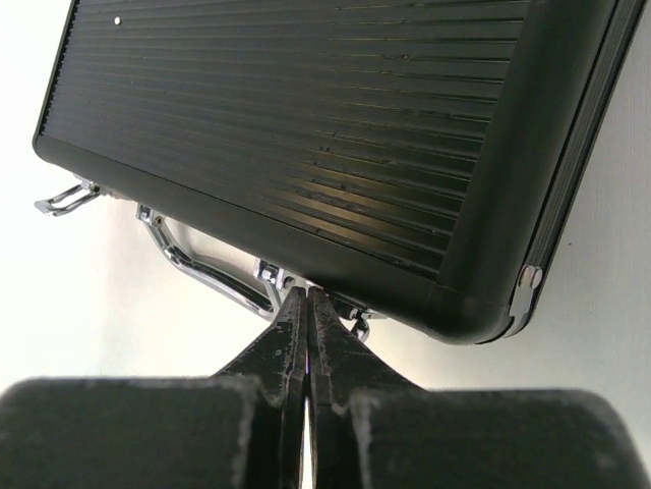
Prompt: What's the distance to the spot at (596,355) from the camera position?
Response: Estimated at 0.141 m.

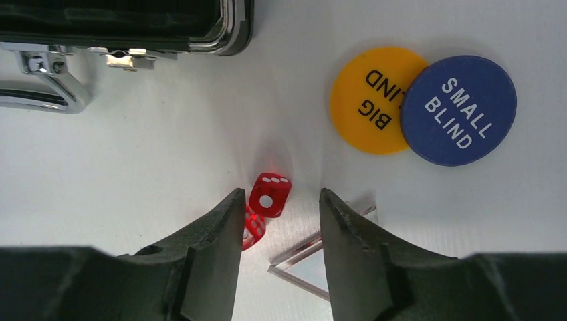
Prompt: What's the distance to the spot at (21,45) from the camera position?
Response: Estimated at 0.124 m.

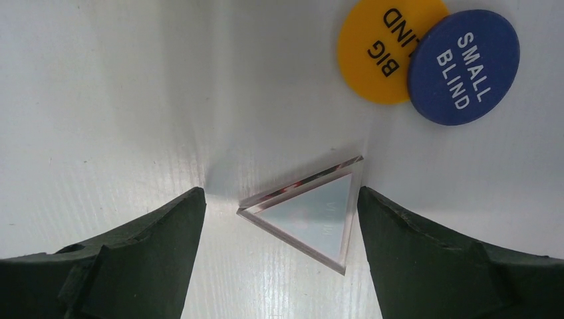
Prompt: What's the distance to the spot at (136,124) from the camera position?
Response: Estimated at 0.144 m.

